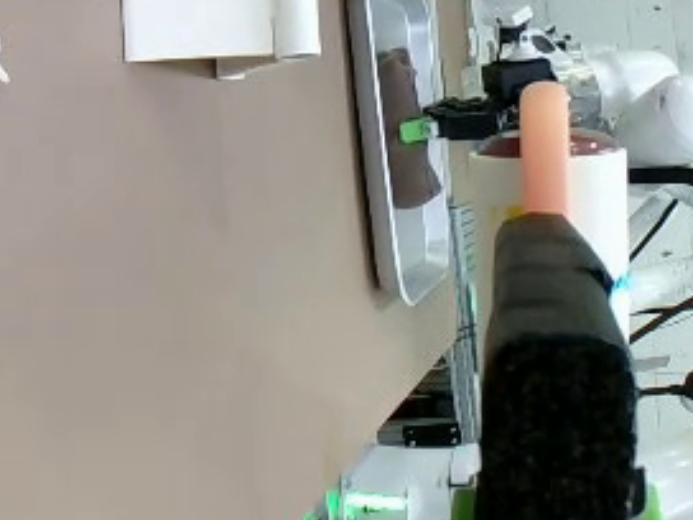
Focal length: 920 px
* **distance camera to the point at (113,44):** 48.5cm.
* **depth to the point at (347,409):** 83.2cm.
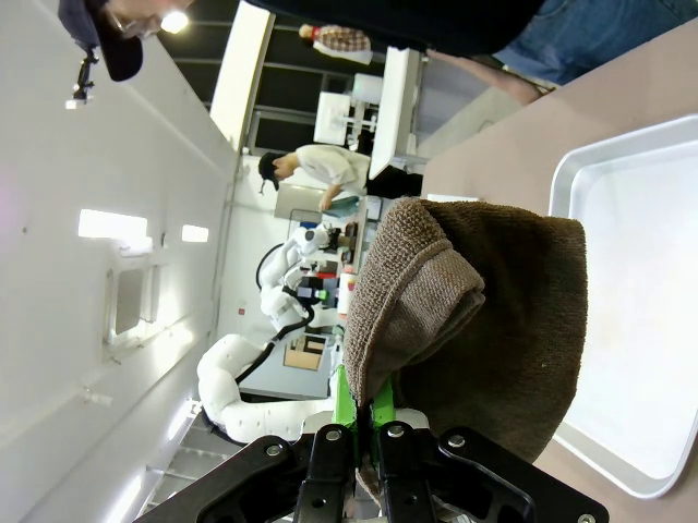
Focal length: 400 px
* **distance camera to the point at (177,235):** 387.7cm.
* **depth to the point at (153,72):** 262.4cm.
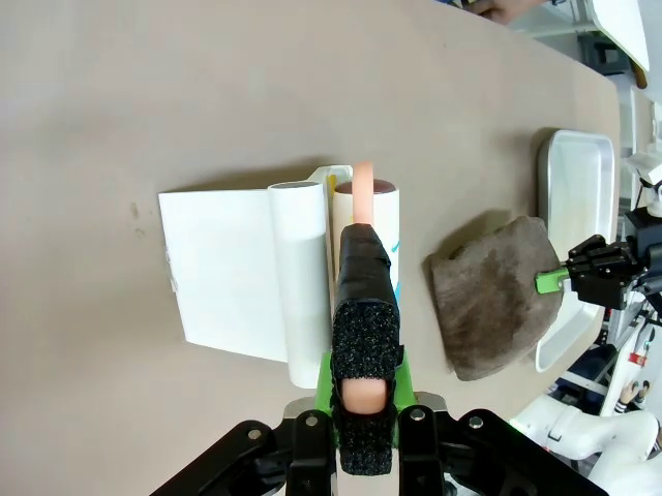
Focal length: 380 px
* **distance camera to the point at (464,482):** 8.9cm.
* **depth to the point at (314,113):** 26.0cm.
